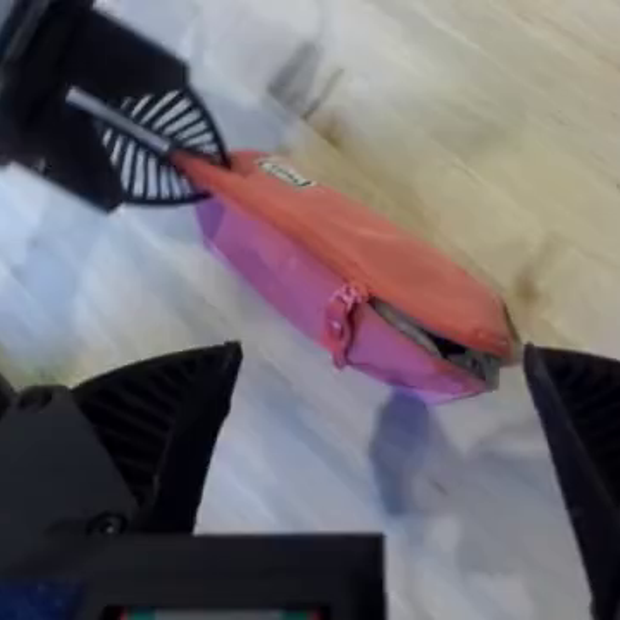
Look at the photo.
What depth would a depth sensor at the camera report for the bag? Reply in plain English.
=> Depth: 31.7 cm.
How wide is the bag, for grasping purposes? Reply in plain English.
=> Best guess: 8.1 cm.
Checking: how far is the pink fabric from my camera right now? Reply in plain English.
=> Approximately 35.0 cm.
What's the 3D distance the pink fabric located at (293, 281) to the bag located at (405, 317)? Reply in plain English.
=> Just about 7.1 cm.
